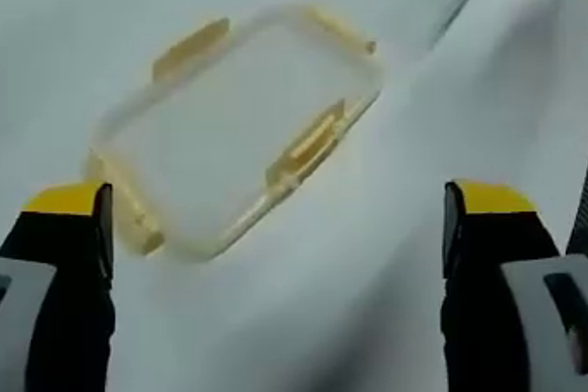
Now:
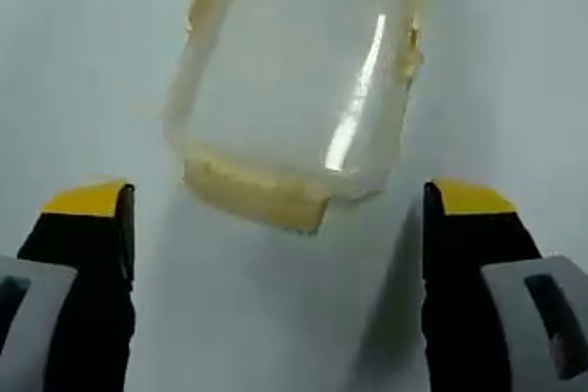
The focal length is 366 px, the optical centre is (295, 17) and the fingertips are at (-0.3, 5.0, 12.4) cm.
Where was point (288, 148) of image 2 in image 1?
[160, 189]
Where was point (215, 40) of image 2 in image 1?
[164, 97]
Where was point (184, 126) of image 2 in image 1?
[107, 139]
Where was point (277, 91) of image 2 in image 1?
[180, 150]
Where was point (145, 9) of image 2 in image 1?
[137, 48]
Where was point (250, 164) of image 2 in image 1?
[134, 188]
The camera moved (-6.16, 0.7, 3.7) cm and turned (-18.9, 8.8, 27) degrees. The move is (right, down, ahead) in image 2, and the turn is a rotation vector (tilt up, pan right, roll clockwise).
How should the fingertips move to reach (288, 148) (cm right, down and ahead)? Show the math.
Match in image 1: (160, 189)
Lens distortion: significant, but it mostly cancels in the depth
Corrected for the turn = (160, 189) rotated by (18.9, -8.8, -27) degrees = (176, 117)
Disparity in x = 176 - 288 = -112 px
Pixels from centre = 176 - 295 = -119 px
Depth = (focal length × move right - pixels from centre × move ahead) / disparity = (366 × (-6.16) - (-119) × 3.7) / (-112) = (-2254.56 - (-440.3)) / (-112) = -1814.26 / (-112) = 16.2 cm
Right of the camera ≈ -0.3 cm
Down from the camera ≈ 6.1 cm
Offset = (right, down, depth) - fingertips = (-0.3, 6.1, 16.2) - (-0.3, 5.0, 12.4) = (0.0, 1.1, 3.8) cm
Between the fingers? no
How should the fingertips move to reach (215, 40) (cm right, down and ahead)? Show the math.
Match in image 1: (164, 97)
Lens distortion: small
Corrected for the turn = (164, 97) rotated by (18.9, -8.8, -27) degrees = (130, 45)
Disparity in x = 130 - 215 = -85 px
Pixels from centre = 130 - 295 = -165 px
Depth = (focal length × move right - pixels from centre × move ahead) / disparity = (366 × (-6.16) - (-165) × 3.7) / (-85) = (-2254.56 - (-610.5)) / (-85) = -1644.06 / (-85) = 19.3 cm
Right of the camera = (x - centre x) × depth / focal length = (215 - 295) × 19.3 / 366 = -4.2 cm
Down from the camera = (y - centre y) × depth / focal length = (40 - 17) × 19.3 / 366 = 1.2 cm
Offset = (right, down, depth) - fingertips = (-4.2, 1.2, 19.3) - (-0.3, 5.0, 12.4) = (-3.9, -3.8, 6.9) cm
Between the fingers? no
